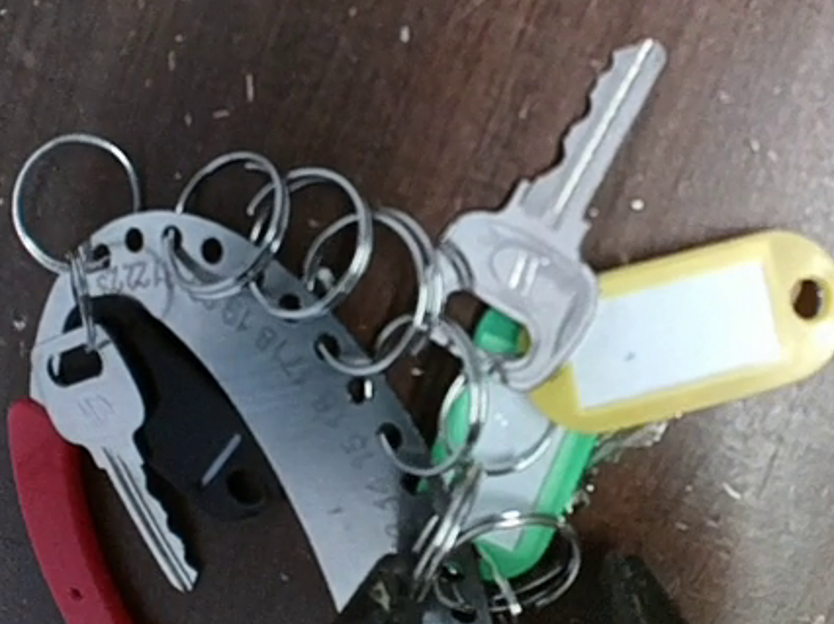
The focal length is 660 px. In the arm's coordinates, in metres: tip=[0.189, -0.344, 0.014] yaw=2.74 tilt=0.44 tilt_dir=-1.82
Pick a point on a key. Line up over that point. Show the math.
Key: at (92, 401)
Where the gripper would land: (513, 578)
Gap right in the picture ≈ -0.074 m
Gap up in the picture ≈ 0.025 m
Picture right, in the arm's axes = (cos(yaw), sin(yaw)) = (cos(2.74), sin(2.74)) = (-0.920, 0.391)
Picture up, in the arm's axes = (-sin(yaw), cos(yaw)) = (-0.391, -0.920)
Move = gap right * picture right + gap up * picture up = -0.074 * (-0.920, 0.391) + 0.025 * (-0.391, -0.920) = (0.058, -0.052) m
Goal = tip + move = (0.189, -0.344) + (0.058, -0.052) = (0.247, -0.396) m
Length of the move = sqrt(0.058^2 + (-0.052)^2) = 0.078 m
Lined up to begin with (within 0.02 m)? 0.078 >= 0.02, so no
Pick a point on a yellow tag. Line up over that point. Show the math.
Yellow tag: at (707, 325)
Where the gripper would land: (513, 578)
Gap right in the picture ≈ 0.028 m
Gap up in the picture ≈ 0.040 m
Picture right, in the arm's axes = (cos(yaw), sin(yaw)) = (cos(2.74), sin(2.74)) = (-0.920, 0.391)
Picture up, in the arm's axes = (-sin(yaw), cos(yaw)) = (-0.391, -0.920)
Move = gap right * picture right + gap up * picture up = 0.028 * (-0.920, 0.391) + 0.040 * (-0.391, -0.920) = (-0.041, -0.026) m
Goal = tip + move = (0.189, -0.344) + (-0.041, -0.026) = (0.148, -0.370) m
Length of the move = sqrt((-0.041)^2 + (-0.026)^2) = 0.049 m
Lined up to begin with (within 0.02 m)? 0.049 >= 0.02, so no
